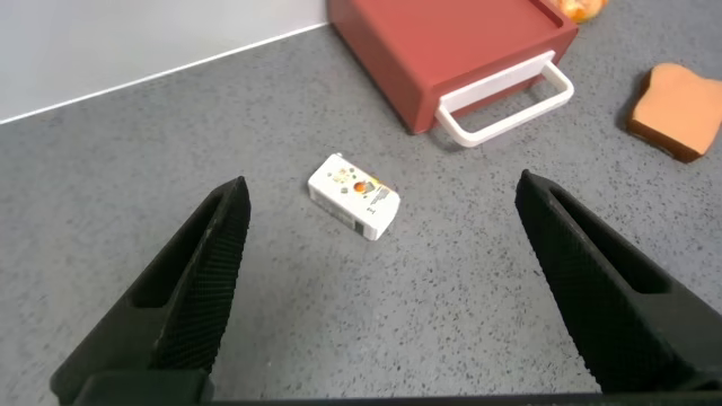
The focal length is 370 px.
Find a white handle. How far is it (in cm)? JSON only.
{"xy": [475, 91], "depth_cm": 37.8}
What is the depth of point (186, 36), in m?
0.43
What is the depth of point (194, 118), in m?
0.42
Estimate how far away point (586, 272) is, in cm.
8.5
